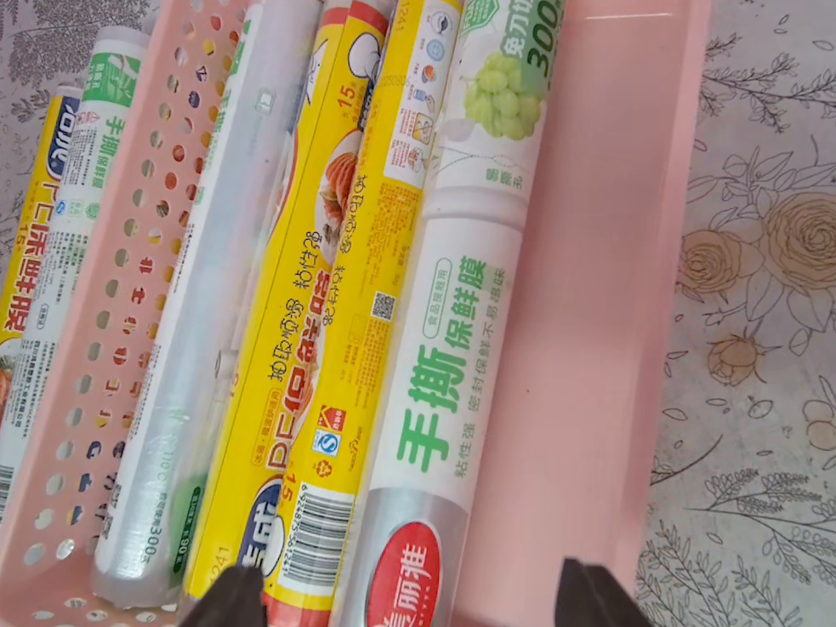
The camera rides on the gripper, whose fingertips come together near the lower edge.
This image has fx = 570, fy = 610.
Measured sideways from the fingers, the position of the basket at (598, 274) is nine centimetres right.
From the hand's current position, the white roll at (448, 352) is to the right.
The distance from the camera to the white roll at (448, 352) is twenty-three centimetres.
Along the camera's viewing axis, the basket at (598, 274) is twenty-six centimetres out.
